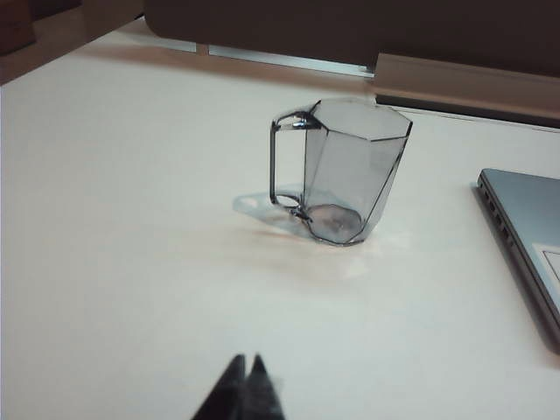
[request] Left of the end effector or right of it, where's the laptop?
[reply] Right.
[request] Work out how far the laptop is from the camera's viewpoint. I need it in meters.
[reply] 0.390 metres.
